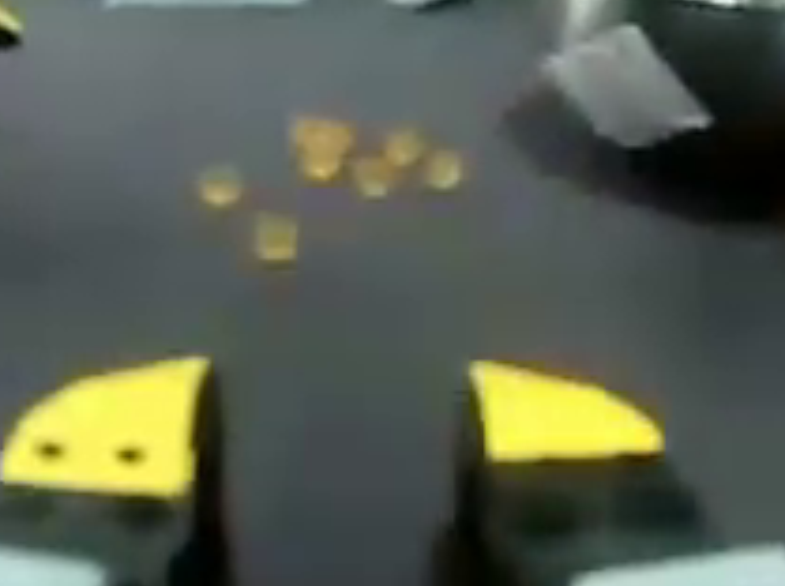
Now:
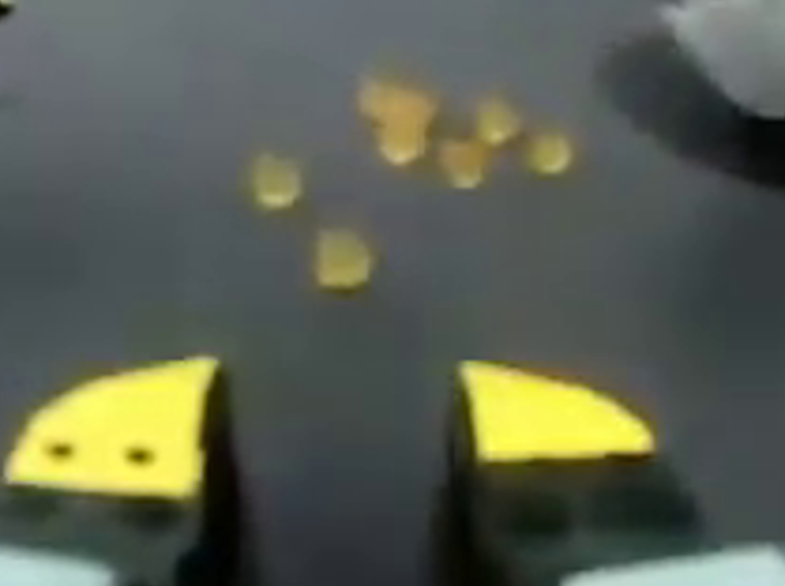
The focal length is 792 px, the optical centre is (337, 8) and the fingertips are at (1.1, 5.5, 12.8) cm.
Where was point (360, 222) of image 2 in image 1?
[289, 215]
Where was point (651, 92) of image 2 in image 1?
[541, 131]
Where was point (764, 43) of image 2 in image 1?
[621, 83]
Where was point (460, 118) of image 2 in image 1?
[372, 143]
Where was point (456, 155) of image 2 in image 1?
[365, 170]
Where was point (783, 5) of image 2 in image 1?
[633, 51]
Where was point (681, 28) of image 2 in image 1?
[560, 73]
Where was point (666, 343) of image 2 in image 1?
[547, 335]
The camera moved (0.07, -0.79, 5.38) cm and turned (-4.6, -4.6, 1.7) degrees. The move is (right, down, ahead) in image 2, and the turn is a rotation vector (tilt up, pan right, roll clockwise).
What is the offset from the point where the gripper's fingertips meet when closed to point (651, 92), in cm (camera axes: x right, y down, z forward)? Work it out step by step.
In image 1: (541, 131)
Lens distortion: too large to triangulate
Depth ≈ 30.9 cm
Right of the camera ≈ 13.0 cm
Down from the camera ≈ 3.5 cm
Offset = (right, down, depth) − fingertips = (13.0, 3.5, 30.9) − (1.1, 5.5, 12.8) = (11.9, -2.0, 18.1) cm
Would the fingertips close on that exact spot? no
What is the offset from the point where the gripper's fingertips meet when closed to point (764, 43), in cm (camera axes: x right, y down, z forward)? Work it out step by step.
In image 1: (621, 83)
Lens distortion: too large to triangulate
Depth ≈ 21.9 cm
Right of the camera ≈ 13.2 cm
Down from the camera ≈ 1.1 cm
Offset = (right, down, depth) − fingertips = (13.2, 1.1, 21.9) − (1.1, 5.5, 12.8) = (12.1, -4.4, 9.1) cm
Would the fingertips close on that exact spot? no
